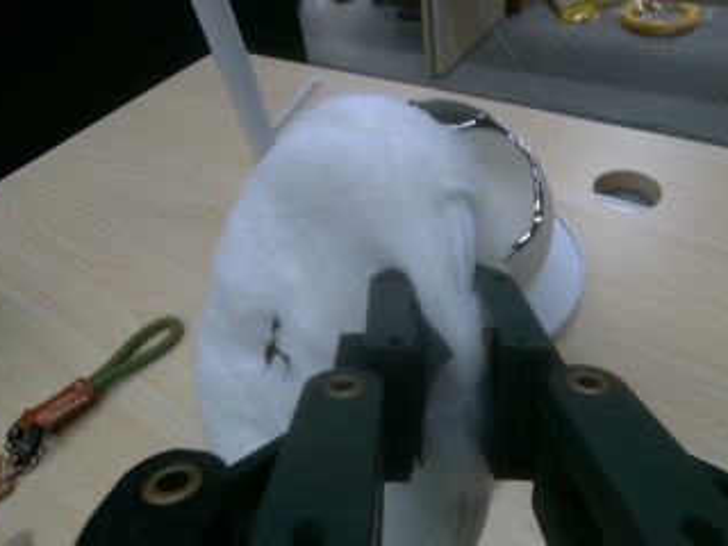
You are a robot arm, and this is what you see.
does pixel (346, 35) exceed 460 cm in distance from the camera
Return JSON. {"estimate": false}
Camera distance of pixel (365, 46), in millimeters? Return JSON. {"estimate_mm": 2070}
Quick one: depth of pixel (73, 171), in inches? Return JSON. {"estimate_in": 20.2}
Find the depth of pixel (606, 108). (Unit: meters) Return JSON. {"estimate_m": 1.578}
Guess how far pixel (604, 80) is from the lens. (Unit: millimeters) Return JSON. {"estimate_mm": 1686}
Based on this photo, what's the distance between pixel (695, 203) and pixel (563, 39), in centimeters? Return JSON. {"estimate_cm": 189.5}
